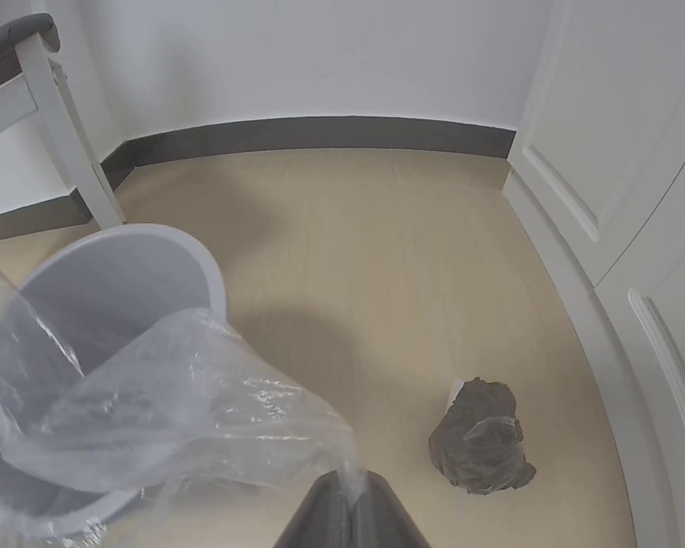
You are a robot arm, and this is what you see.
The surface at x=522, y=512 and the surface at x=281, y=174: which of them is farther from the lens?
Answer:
surface at x=281, y=174
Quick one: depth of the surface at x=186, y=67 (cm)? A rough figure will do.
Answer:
66
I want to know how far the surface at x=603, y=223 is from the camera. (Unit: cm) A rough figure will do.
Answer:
36
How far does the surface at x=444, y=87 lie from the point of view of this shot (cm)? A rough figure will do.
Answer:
71
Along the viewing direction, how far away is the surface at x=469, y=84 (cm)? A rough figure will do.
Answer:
70
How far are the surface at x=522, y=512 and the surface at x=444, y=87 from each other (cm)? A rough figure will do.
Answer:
90
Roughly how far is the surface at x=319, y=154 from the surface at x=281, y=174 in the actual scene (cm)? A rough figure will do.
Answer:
15
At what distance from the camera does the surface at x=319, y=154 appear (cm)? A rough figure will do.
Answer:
83
